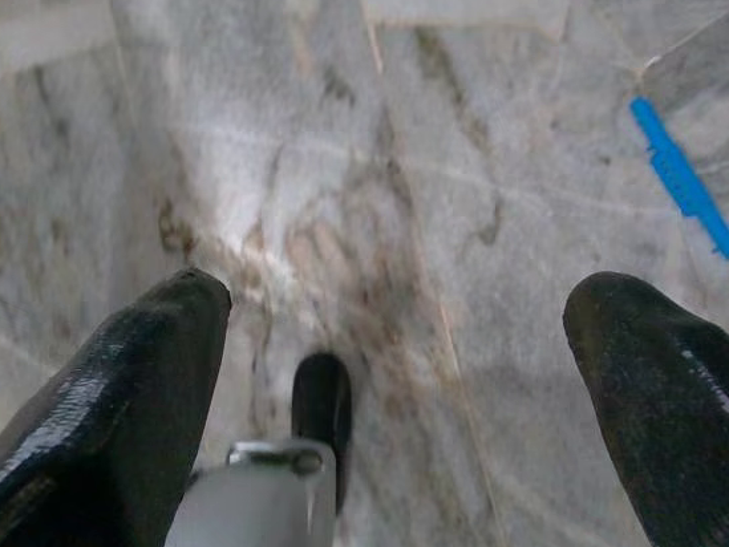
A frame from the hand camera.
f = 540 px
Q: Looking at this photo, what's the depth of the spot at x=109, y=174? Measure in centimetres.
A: Approximately 67.6 cm
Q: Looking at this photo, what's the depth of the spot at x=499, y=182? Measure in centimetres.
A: Approximately 65.7 cm
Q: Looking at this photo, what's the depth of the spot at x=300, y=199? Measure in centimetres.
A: Approximately 66.6 cm
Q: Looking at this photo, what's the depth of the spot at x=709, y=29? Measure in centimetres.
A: Approximately 65.9 cm
